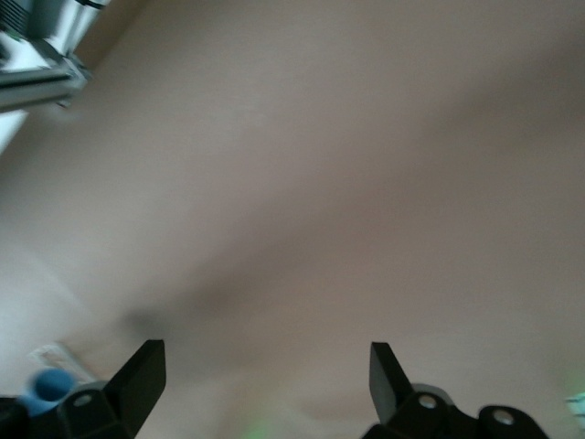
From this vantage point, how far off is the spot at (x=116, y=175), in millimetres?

638 millimetres

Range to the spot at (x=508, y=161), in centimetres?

44.9 centimetres

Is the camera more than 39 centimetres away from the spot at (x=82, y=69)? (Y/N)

Y

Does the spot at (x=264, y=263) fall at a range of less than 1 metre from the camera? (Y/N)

Y

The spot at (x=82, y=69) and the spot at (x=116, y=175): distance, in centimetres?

18.0 centimetres

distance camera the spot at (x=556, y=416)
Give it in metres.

0.616 metres

